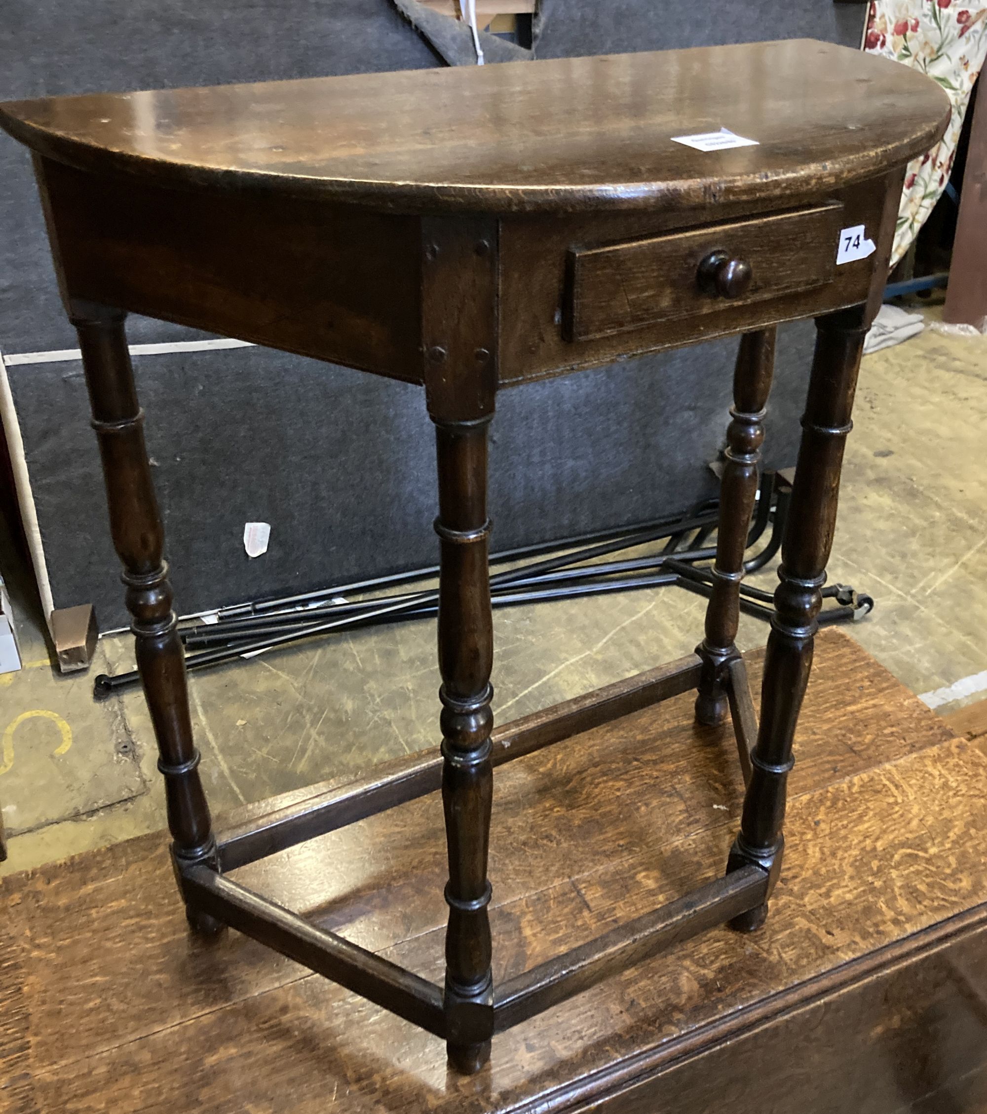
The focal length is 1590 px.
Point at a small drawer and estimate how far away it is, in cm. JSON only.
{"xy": [699, 271], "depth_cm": 129.1}
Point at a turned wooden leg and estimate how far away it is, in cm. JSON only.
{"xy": [467, 734], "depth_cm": 136.7}
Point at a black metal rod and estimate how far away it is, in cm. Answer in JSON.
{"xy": [374, 617], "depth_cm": 263.4}
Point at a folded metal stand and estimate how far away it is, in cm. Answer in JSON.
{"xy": [512, 583], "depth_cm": 274.8}
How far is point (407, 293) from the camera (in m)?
1.22
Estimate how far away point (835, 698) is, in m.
2.08
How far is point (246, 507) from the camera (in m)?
2.57
